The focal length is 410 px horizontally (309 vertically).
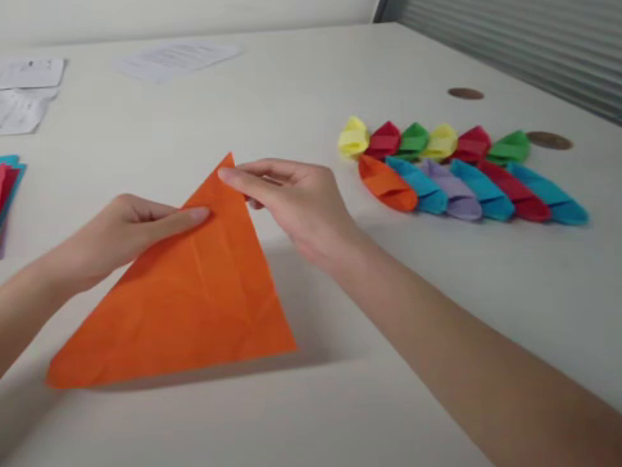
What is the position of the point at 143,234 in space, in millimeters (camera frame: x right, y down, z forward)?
(-117, 5, 281)

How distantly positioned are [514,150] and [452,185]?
0.142 metres

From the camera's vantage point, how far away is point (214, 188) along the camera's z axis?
1.018 ft

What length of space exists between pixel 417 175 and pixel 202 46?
2.129 feet

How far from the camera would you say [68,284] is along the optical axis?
26.1 centimetres

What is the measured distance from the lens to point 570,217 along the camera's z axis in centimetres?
54.3

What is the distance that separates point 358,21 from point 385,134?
0.851m

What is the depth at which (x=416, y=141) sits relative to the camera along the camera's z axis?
0.607m

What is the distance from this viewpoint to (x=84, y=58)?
0.705m

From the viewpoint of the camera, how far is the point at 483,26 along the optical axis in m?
0.875

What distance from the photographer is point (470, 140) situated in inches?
24.61

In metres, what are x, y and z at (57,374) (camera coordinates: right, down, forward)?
(-0.177, 0.133, 0.289)

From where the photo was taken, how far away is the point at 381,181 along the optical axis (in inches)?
21.44

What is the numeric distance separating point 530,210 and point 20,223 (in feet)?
1.892

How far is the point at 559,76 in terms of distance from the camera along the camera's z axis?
835 millimetres

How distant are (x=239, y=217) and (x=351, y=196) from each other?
0.248 m

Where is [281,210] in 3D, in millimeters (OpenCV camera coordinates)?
(-21, -21, 301)
